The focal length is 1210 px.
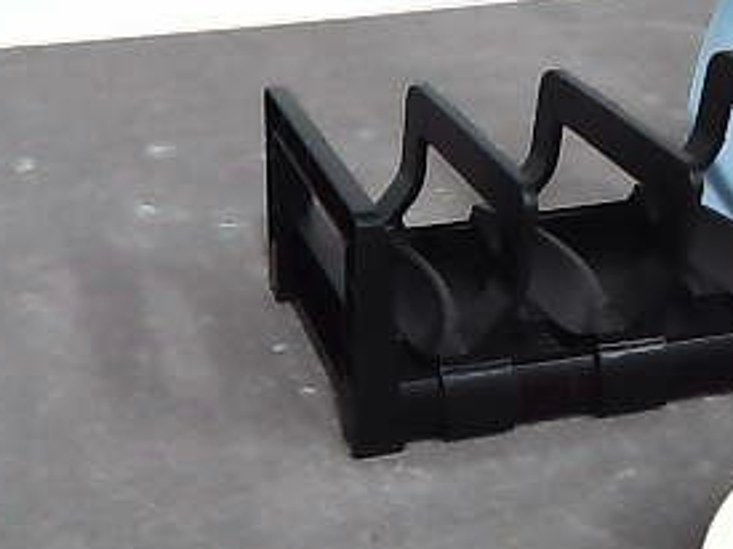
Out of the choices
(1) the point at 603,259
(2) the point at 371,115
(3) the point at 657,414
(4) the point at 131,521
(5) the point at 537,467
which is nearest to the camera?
(4) the point at 131,521

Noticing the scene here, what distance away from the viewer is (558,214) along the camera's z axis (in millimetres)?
476

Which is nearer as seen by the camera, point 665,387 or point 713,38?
point 665,387

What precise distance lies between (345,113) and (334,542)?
349 millimetres

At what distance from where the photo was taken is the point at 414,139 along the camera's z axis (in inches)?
17.47

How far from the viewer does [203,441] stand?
0.37 metres

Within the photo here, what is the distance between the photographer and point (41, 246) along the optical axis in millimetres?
492

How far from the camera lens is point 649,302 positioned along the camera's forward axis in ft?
1.32

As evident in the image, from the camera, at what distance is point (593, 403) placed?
0.39m

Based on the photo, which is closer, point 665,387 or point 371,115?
point 665,387

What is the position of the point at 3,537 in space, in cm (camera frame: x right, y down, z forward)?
(-10.0, 7.2, 32.4)

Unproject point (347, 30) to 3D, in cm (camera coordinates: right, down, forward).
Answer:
(-1.2, -15.0, 76.9)

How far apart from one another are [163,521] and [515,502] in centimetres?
10.0

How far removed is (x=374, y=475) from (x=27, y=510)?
10.1cm

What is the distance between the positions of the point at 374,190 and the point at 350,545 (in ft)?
0.82

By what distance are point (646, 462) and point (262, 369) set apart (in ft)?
0.42

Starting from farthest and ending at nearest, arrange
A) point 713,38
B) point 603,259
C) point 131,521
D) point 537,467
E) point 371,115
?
point 371,115
point 713,38
point 603,259
point 537,467
point 131,521

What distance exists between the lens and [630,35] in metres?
0.75

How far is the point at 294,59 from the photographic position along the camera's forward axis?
0.72 m

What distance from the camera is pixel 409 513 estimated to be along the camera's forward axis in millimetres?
340

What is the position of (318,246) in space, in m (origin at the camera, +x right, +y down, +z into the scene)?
(-0.016, -0.009, 0.404)

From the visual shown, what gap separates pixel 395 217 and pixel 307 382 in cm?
7.7

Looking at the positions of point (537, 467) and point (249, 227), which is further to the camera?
point (249, 227)
